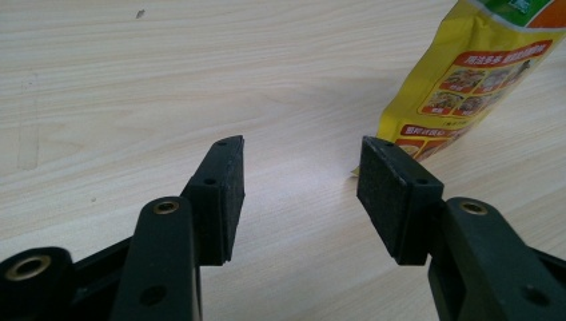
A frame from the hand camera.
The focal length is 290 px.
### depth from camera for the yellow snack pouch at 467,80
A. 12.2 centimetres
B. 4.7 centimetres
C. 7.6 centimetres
A. 12.2 centimetres

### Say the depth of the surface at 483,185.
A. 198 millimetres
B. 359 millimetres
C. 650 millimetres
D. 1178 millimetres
A. 198 millimetres

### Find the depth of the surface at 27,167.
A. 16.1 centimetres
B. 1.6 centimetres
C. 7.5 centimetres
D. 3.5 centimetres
A. 16.1 centimetres

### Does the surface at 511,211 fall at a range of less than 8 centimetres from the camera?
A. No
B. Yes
A. No

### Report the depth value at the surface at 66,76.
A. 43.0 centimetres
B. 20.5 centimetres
B. 20.5 centimetres

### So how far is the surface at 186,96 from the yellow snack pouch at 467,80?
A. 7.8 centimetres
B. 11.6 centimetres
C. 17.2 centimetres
C. 17.2 centimetres

